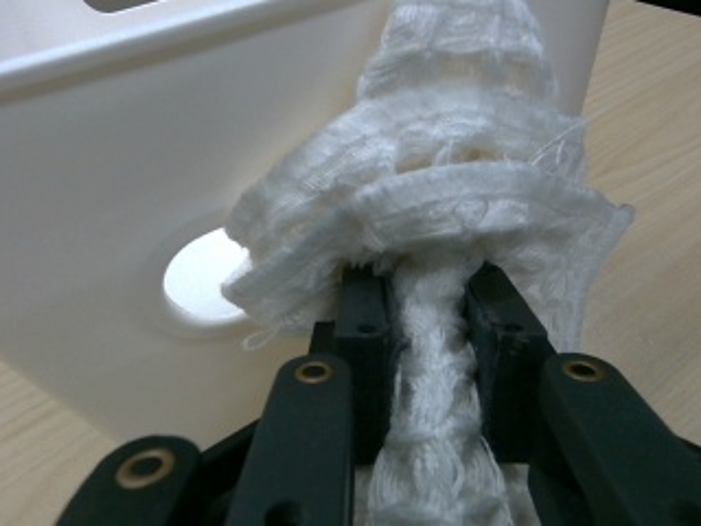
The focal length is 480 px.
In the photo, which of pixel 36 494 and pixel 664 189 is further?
pixel 664 189

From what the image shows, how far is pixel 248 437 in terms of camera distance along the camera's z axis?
0.07 meters

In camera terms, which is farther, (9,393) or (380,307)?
(9,393)

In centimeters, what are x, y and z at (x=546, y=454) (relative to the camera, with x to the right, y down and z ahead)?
(3.0, 2.9, 6.9)

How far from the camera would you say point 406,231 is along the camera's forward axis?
8.4cm

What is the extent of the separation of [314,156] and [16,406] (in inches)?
7.91

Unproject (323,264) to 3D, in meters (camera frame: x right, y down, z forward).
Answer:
(-0.005, 0.000, 0.094)

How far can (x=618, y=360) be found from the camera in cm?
18.0

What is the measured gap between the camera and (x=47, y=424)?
0.662 feet

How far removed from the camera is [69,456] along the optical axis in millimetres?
190

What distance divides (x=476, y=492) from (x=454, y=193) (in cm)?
4.8

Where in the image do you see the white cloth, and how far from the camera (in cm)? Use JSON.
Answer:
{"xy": [432, 207], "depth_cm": 8.2}

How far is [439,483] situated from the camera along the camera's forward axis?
0.07 m

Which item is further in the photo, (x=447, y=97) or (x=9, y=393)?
(x=9, y=393)

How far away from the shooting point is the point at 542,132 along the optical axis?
3.71 inches

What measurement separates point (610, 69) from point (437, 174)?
334 mm

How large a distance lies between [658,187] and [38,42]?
336 mm

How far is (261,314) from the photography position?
10.1cm
